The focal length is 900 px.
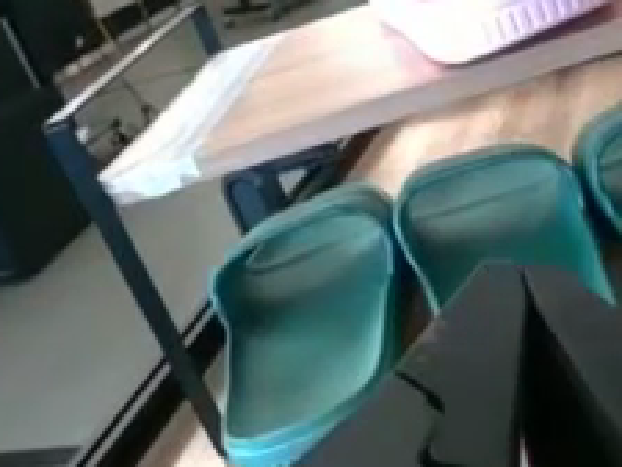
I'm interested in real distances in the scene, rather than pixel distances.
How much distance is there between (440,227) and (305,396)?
13.2cm

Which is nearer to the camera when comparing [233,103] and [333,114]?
[333,114]

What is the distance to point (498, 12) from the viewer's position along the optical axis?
31.9cm

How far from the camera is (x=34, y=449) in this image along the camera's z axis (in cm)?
243.3

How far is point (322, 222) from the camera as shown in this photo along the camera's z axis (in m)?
0.54

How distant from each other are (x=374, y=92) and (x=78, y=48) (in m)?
4.41

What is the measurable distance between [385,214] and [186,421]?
15.3 cm

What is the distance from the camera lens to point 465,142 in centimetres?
69.3

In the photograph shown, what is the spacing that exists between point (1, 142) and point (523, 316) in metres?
3.64

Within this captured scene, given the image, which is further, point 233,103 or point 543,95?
point 543,95

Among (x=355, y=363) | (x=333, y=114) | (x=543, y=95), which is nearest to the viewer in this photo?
(x=333, y=114)

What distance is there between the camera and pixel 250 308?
51.2 centimetres

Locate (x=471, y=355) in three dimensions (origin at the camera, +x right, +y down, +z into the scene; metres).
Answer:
(0.014, 0.010, 0.078)

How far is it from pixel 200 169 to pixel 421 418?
0.974ft

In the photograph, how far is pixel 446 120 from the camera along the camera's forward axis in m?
0.76

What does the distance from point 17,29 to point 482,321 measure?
4424mm

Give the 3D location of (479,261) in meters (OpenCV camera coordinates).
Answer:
(0.087, 0.014, 0.454)

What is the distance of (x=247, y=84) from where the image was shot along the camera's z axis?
44.7 cm

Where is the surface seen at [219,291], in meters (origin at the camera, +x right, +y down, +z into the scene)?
(-0.049, 0.031, 0.521)

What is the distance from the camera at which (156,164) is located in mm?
362

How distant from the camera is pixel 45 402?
8.660 feet

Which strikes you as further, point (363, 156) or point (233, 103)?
point (363, 156)

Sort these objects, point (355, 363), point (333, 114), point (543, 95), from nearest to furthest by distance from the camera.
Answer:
point (333, 114)
point (355, 363)
point (543, 95)
